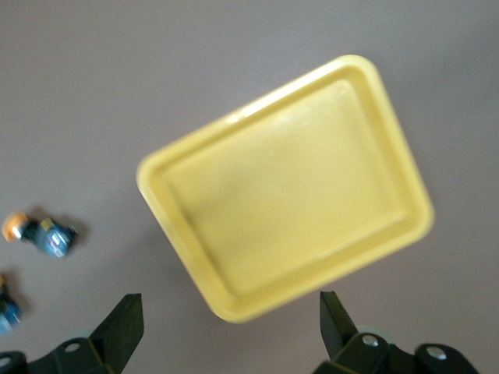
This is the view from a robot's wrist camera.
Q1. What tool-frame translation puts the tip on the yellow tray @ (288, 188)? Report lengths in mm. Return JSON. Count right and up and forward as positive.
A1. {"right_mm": 65, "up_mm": 30, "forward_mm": 261}

